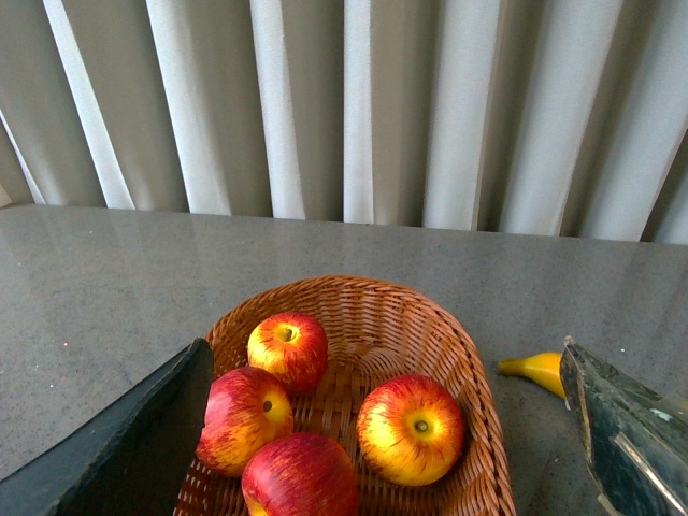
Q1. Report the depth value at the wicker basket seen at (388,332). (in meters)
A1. Somewhere near 0.430 m.

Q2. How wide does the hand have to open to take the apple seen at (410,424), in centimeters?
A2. About 7.3 cm.

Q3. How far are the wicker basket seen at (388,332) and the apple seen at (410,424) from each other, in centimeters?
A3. It's about 14.9 cm.

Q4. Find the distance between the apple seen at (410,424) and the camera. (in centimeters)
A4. Approximately 28.6 cm.

